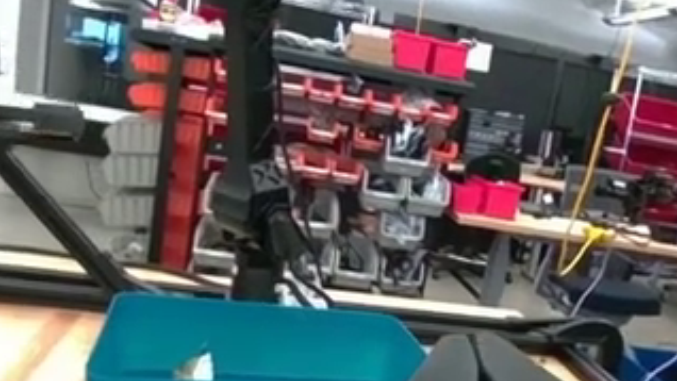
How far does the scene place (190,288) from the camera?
0.823m

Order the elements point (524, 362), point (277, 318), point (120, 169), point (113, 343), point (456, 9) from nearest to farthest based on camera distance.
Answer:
point (524, 362) < point (113, 343) < point (277, 318) < point (120, 169) < point (456, 9)

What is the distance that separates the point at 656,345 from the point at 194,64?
2409 mm

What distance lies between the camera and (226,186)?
0.727m

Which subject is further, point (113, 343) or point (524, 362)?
point (113, 343)

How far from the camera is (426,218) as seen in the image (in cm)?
230.0

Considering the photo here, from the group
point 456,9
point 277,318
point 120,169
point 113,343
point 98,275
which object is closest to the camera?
point 113,343

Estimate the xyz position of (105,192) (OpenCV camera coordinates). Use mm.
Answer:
(-892, 14, 2754)

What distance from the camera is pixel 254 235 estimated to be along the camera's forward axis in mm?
730

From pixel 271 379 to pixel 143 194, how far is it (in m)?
2.172

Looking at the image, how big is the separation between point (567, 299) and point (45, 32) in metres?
3.559

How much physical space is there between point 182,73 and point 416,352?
215.4cm

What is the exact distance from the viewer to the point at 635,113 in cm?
380.7

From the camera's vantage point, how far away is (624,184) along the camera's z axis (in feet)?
9.757

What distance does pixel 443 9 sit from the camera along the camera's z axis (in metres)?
4.912

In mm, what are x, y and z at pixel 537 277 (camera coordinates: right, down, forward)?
(969, 424, 3248)

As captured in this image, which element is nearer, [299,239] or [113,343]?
[113,343]

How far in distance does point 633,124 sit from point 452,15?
1.673 metres

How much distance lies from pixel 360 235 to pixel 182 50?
0.927m

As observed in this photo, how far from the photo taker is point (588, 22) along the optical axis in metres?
4.963

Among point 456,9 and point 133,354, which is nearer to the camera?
point 133,354

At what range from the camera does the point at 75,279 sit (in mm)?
763

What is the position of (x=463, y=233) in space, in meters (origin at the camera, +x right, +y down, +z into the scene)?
(0.488, 0.167, 2.642)
